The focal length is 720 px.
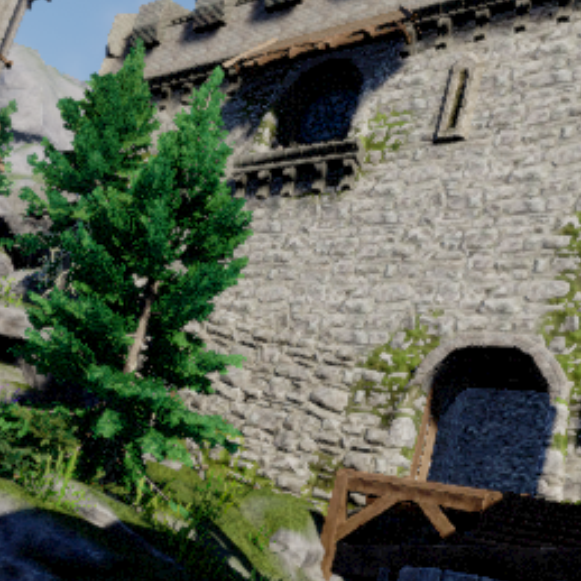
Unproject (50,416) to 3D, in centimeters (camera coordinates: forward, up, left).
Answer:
(1055, -194, 372)

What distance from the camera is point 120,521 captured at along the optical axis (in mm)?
7951

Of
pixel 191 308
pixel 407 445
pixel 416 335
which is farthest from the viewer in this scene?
pixel 416 335

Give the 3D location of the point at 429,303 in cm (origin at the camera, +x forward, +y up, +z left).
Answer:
(1895, -49, -327)

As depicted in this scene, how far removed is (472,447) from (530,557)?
3033 centimetres

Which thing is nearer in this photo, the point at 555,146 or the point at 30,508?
the point at 30,508

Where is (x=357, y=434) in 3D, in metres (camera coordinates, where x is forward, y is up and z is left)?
(17.59, -3.53, -1.55)

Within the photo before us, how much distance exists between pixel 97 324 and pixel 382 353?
9642mm

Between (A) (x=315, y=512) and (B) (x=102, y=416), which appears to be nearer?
(B) (x=102, y=416)

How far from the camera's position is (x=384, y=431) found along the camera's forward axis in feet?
57.5

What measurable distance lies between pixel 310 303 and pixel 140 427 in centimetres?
1043

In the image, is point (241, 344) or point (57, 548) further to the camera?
point (241, 344)

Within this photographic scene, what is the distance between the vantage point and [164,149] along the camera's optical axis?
1284cm

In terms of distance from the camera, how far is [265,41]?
2610cm

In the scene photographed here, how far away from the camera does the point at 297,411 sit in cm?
1847

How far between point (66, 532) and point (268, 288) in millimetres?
14795

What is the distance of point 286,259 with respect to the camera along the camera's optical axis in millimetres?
21652

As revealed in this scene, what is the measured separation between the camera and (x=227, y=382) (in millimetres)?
19586

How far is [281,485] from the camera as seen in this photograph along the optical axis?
1710 cm

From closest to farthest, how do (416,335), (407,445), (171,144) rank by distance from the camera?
(171,144) → (407,445) → (416,335)

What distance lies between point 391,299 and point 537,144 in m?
4.98

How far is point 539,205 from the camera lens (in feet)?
62.6

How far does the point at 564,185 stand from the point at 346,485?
9224 mm
